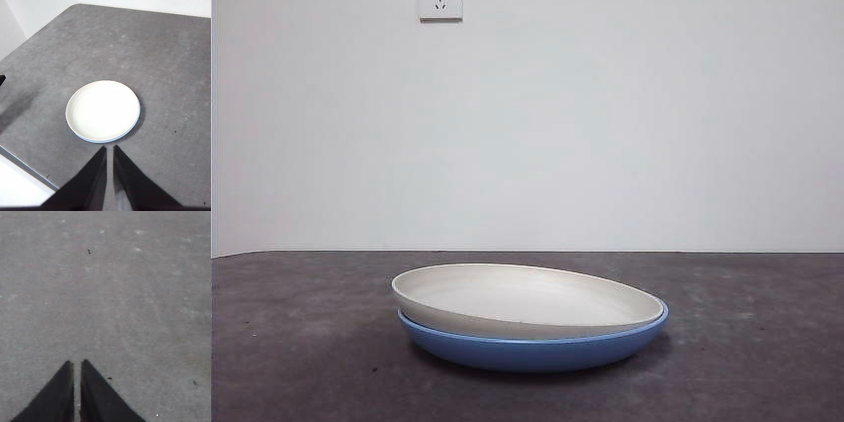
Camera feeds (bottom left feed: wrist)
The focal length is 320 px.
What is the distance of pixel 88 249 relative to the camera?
47.8 cm

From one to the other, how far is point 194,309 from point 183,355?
84mm

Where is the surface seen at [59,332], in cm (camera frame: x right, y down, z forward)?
(-4.5, 1.6, 31.8)

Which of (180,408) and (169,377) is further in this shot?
(169,377)

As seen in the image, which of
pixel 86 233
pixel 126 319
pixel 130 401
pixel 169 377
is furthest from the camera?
pixel 86 233

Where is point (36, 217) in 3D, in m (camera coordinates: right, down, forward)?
(-0.122, -0.176, 0.562)

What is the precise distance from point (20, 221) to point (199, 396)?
416mm

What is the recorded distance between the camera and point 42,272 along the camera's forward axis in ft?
1.340

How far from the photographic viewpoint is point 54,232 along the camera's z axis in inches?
20.29

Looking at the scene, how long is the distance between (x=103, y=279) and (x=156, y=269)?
83 millimetres

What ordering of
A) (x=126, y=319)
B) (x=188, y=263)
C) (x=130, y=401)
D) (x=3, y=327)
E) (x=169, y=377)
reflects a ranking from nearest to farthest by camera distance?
(x=130, y=401) → (x=169, y=377) → (x=3, y=327) → (x=126, y=319) → (x=188, y=263)

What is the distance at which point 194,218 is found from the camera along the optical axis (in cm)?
63.1

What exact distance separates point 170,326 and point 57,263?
0.177 metres

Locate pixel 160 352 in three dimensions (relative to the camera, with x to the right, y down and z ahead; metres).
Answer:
(0.051, 0.033, 0.312)

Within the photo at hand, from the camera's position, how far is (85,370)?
4.43 inches

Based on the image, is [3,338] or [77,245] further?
[77,245]

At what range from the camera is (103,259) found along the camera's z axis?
0.456m

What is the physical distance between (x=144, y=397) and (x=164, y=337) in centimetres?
8.2

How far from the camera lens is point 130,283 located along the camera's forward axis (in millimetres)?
411

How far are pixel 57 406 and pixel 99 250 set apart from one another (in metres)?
0.408

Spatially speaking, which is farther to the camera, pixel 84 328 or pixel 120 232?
pixel 120 232

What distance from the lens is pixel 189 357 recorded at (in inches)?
12.23

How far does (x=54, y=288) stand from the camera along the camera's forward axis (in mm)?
381
